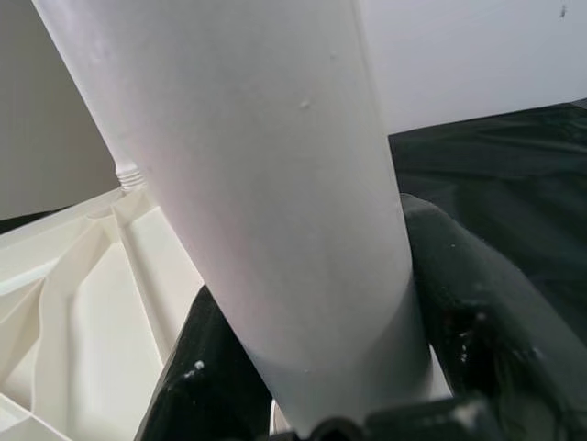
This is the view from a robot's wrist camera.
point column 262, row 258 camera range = 2 inches
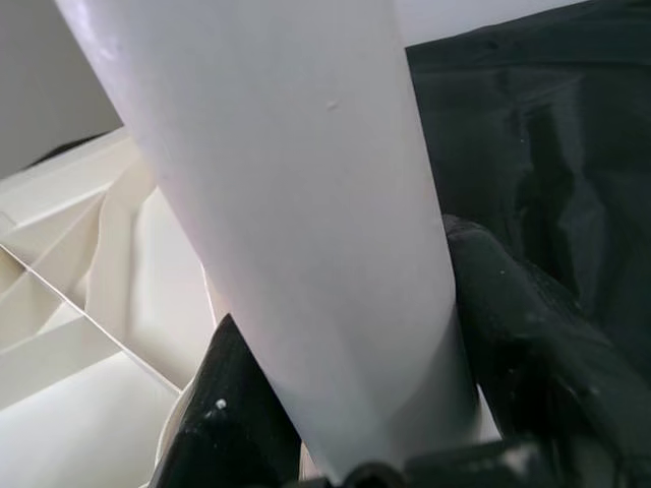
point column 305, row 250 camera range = 2 inches
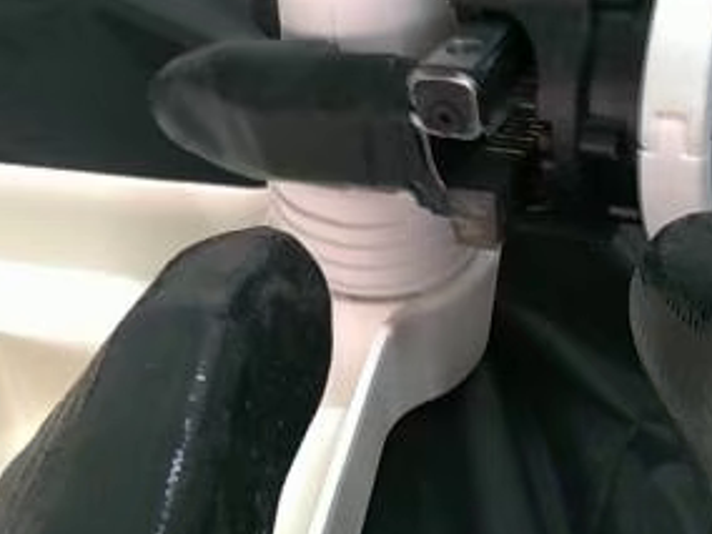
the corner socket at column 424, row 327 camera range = 8 inches
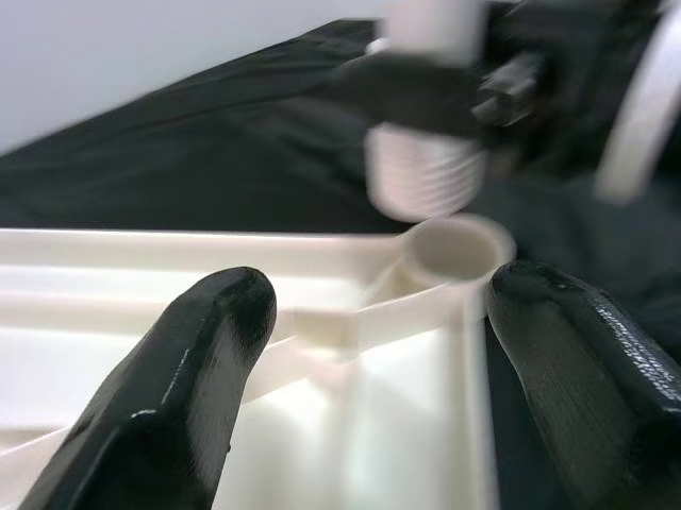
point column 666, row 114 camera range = 4 inches
